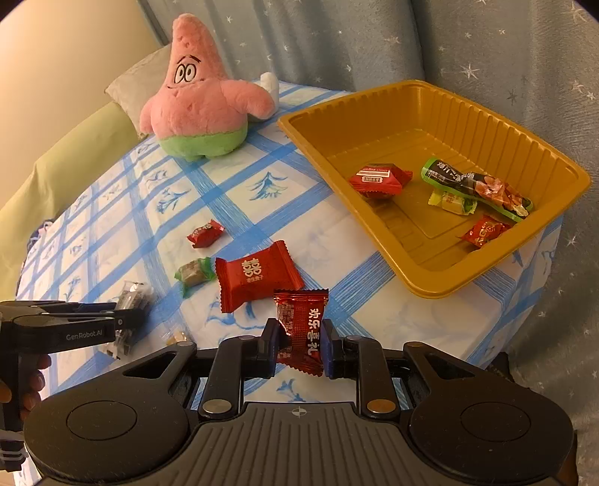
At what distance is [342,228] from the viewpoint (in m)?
0.26

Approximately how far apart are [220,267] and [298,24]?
0.61 m

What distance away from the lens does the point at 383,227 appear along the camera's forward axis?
0.16 m

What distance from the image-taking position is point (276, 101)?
1.521 ft

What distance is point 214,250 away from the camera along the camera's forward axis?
284mm

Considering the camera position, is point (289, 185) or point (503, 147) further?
point (289, 185)

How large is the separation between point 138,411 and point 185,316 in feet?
0.68

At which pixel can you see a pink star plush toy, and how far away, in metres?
(198, 101), 0.329 metres

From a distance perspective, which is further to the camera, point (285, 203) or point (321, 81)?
point (321, 81)

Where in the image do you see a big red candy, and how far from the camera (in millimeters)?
(258,277), 215 millimeters

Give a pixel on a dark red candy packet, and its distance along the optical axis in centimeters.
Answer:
[301,325], 14.3 centimeters

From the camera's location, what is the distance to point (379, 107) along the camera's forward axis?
0.31m

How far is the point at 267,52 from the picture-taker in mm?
609

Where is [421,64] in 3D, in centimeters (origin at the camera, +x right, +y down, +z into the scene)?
(20.1, -31.9, 34.3)

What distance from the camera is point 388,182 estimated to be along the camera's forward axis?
0.740ft

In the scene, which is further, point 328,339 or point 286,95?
point 286,95

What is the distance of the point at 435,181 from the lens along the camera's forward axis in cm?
22.8

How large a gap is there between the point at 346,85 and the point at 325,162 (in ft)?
1.80

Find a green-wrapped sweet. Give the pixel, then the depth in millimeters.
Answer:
(195, 275), 252 millimeters

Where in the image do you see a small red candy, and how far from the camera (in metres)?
(206, 234), 0.283 metres

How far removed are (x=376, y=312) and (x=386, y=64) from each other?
1.240 ft

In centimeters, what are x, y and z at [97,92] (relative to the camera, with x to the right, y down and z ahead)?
(-109.0, -90.0, 102.0)

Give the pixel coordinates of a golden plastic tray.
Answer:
(554, 176)
